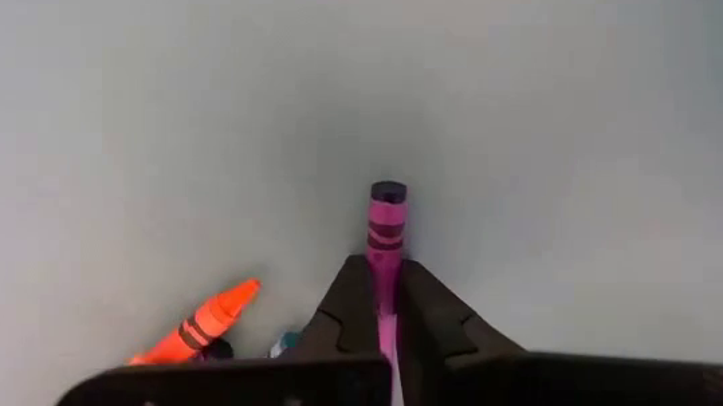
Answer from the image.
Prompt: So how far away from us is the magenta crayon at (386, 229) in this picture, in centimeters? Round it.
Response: 10 centimeters

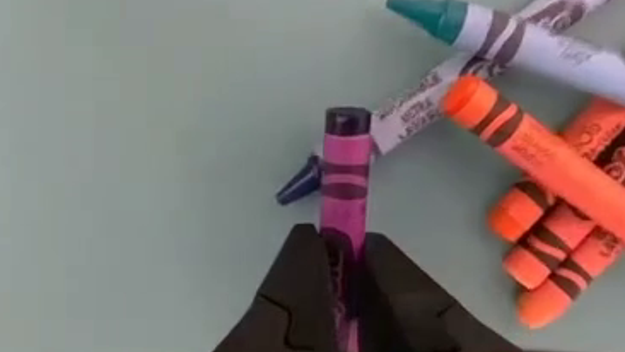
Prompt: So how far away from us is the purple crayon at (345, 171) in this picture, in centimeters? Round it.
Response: 10 centimeters

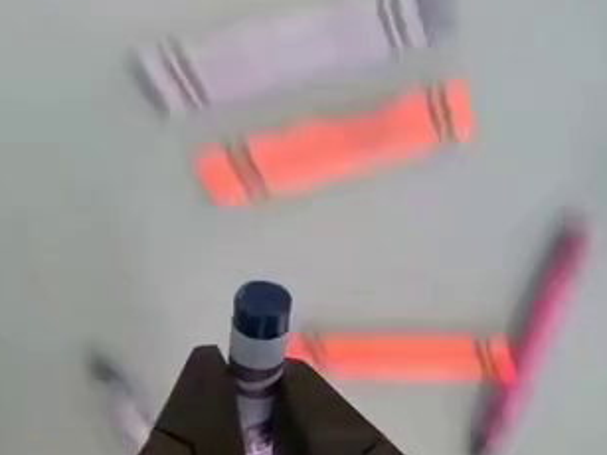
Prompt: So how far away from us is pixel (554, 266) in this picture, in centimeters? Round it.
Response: 26 centimeters

